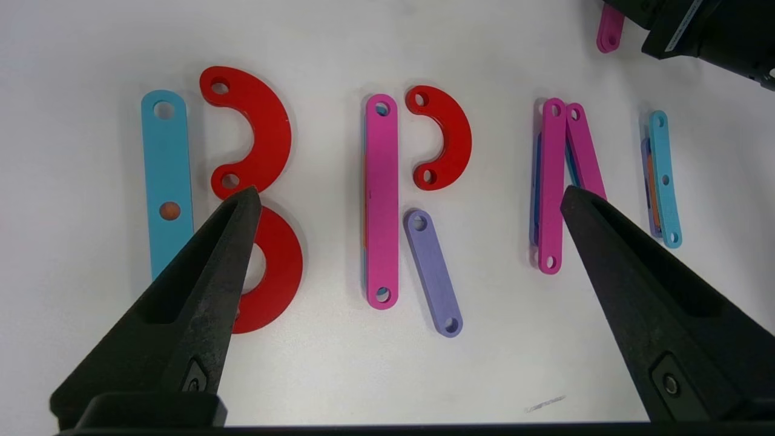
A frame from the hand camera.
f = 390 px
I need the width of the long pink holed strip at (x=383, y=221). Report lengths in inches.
0.8 in.
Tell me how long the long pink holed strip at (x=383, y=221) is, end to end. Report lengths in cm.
13.0 cm.
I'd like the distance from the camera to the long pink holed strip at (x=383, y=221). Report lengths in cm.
23.8 cm.
